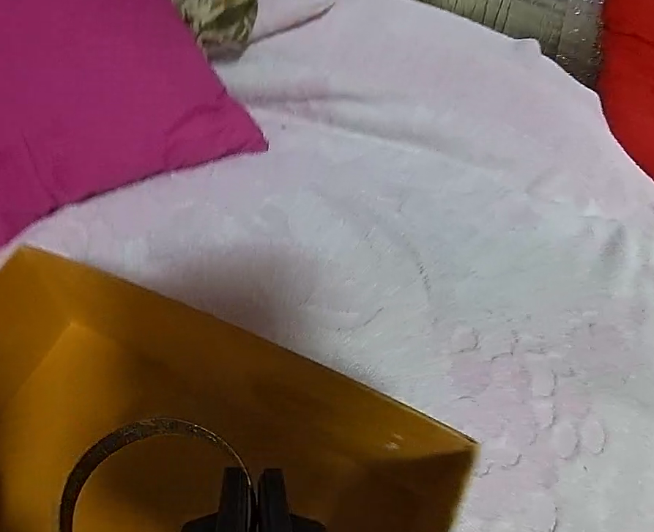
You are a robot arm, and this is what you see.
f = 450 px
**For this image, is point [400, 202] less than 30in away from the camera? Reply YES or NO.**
YES

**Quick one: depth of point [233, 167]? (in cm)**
roughly 33.8cm

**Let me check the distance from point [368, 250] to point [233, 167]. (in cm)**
roughly 13.2cm

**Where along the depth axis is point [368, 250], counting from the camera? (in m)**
roughly 0.275m

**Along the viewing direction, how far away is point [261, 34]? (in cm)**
roughly 40.9cm

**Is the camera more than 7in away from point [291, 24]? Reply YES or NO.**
YES

